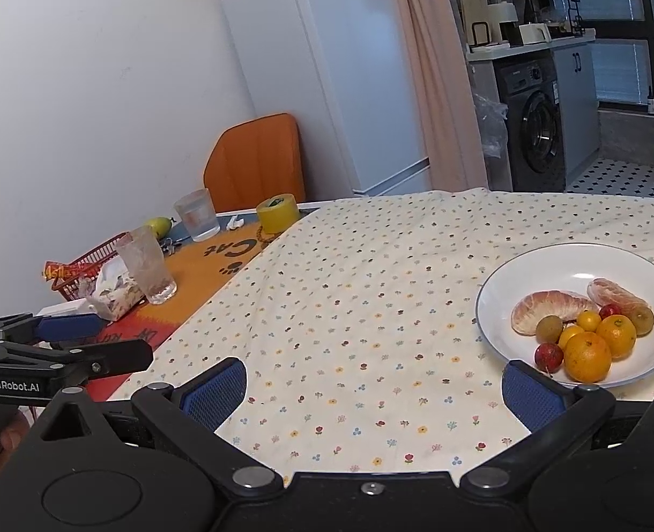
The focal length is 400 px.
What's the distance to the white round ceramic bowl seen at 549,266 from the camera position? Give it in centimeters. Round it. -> 39 centimeters or so.
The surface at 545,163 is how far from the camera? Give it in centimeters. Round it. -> Close to 184 centimeters.
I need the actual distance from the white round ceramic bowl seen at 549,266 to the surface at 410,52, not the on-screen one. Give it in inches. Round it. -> About 43 inches apart.
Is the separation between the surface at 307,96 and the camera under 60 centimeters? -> No
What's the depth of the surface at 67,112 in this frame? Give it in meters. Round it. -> 1.12 meters or so.
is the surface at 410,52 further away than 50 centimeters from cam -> Yes
